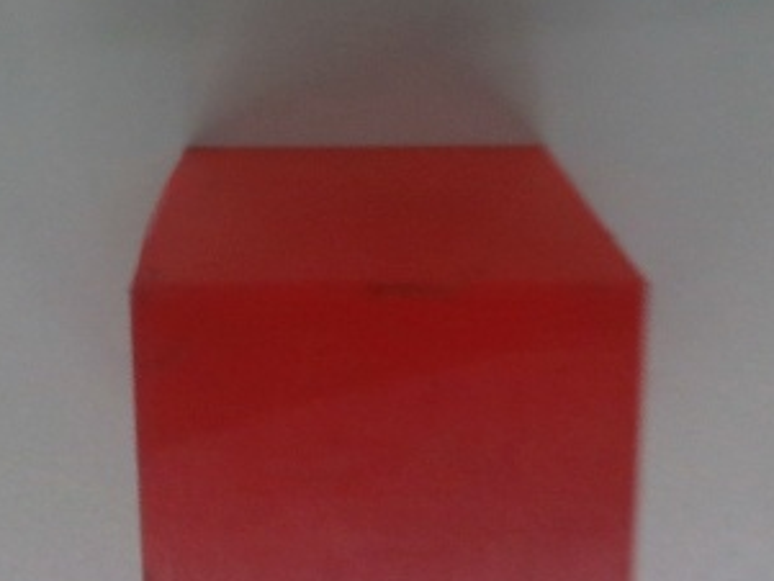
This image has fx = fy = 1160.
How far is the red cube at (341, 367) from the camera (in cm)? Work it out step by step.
Real size ~ 4.7 cm
Opposite edges: (137, 367), (639, 367)
Apparent size = 639 - 137 = 502 px
Distance = focal length * real size / apparent size = 1160 * 4.7 / 502 = 10.9 cm
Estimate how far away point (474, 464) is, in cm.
11.1
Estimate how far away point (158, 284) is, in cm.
10.7
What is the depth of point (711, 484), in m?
0.165
